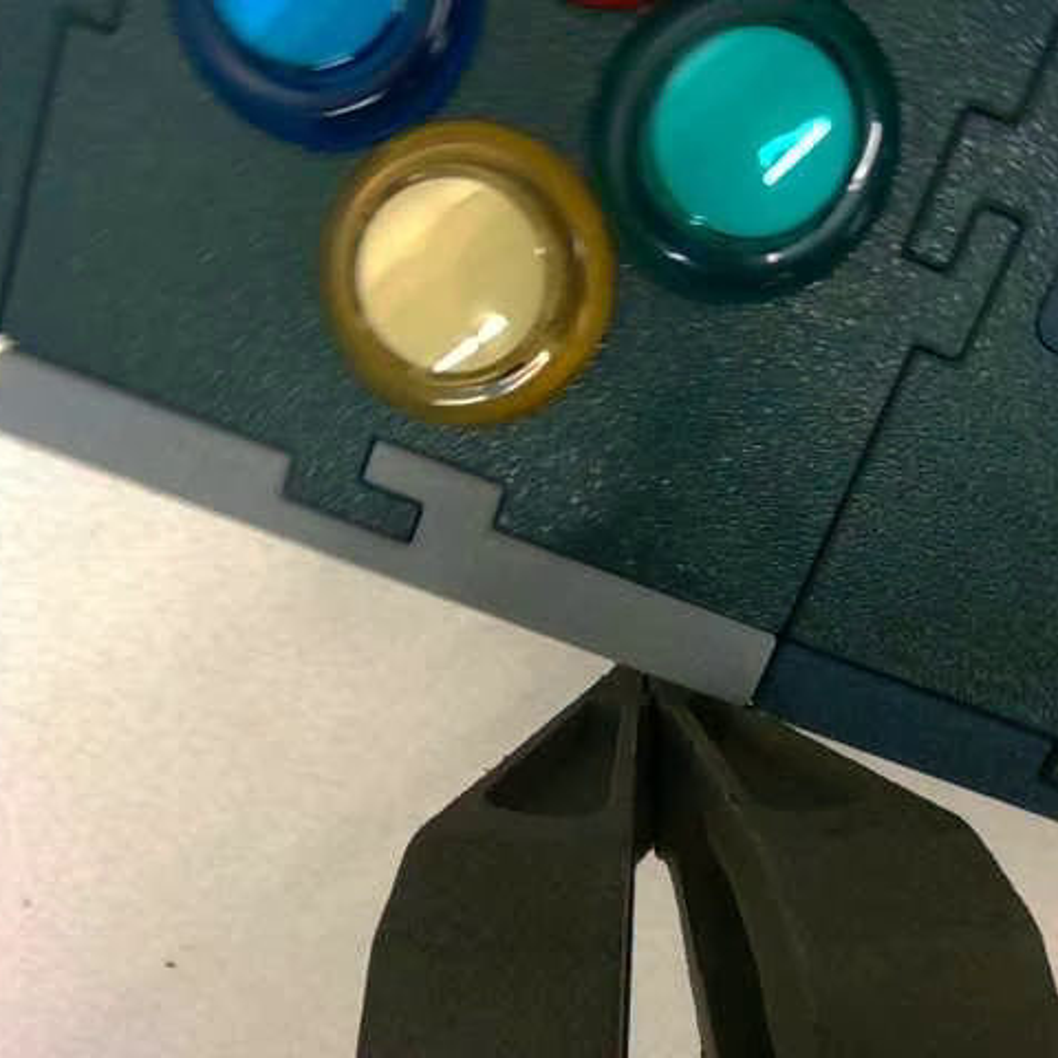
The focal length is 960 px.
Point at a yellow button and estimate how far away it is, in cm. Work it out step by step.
Pixel: (470, 263)
Endpoints: (469, 122), (469, 424)
Span in the image = 424 - 122 = 302 px
Actual span ≈ 3.3 cm
Distance = focal length * actual span / span in the image = 960 * 3.3 / 302 = 10.5 cm
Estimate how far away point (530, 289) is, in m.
0.10
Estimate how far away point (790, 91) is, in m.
0.10
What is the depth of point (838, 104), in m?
0.10
